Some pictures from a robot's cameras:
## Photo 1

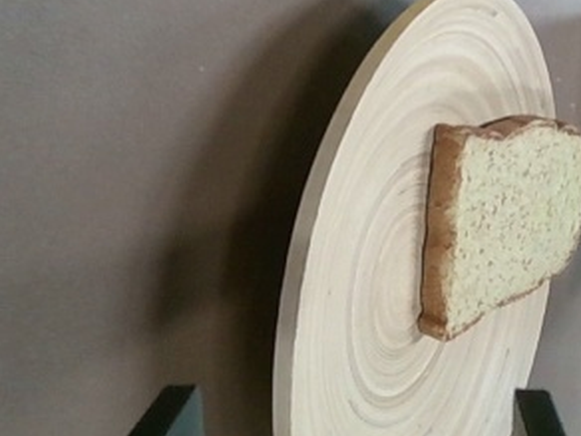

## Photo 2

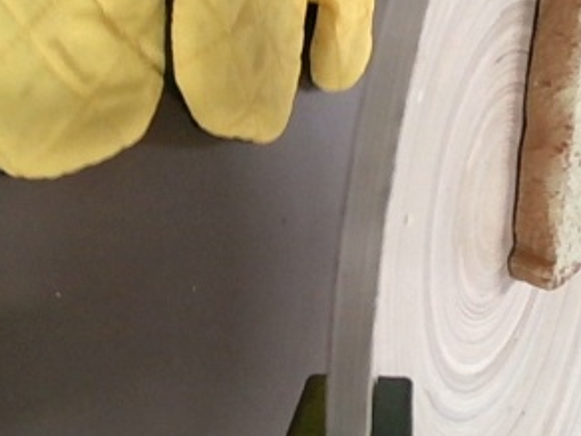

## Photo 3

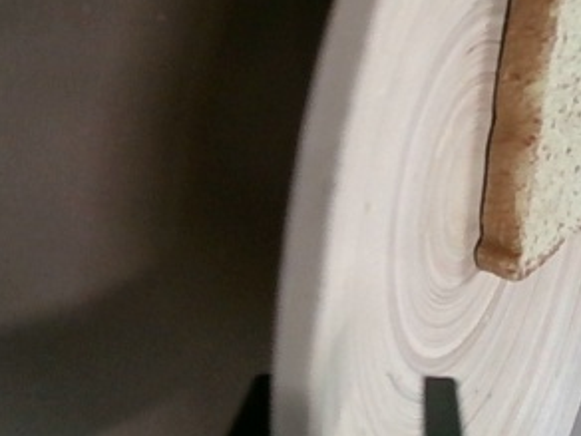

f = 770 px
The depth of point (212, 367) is 209 millimeters.
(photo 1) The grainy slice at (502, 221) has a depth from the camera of 421 millimeters.
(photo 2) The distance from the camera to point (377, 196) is 126 millimeters.
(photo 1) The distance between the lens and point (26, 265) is 234 millimeters.
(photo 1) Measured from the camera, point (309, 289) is 271 millimeters away.
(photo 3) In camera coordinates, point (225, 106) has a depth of 187 millimeters.
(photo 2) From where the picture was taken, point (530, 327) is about 266 millimeters away.
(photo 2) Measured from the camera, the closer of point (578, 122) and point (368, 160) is point (368, 160).
